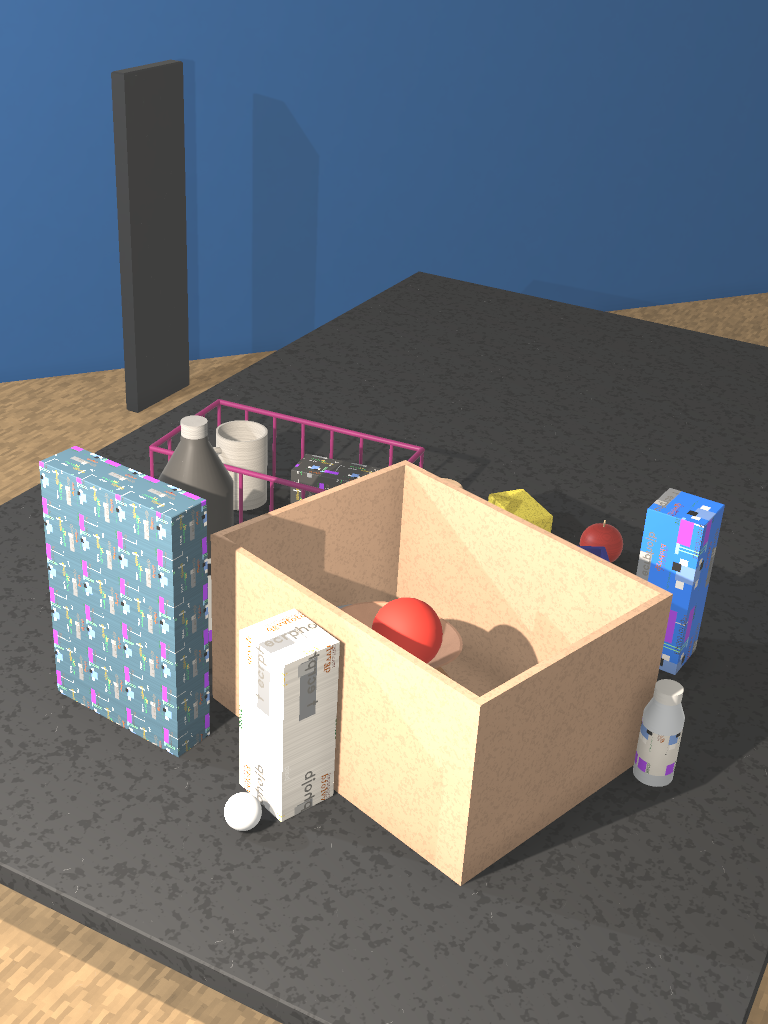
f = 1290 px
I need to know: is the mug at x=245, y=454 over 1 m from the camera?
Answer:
Yes
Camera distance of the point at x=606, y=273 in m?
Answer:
4.79 m
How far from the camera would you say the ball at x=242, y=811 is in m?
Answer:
1.30 m
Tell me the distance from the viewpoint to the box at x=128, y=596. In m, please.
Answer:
1.37 m
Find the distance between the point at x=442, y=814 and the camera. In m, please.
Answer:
1.26 m
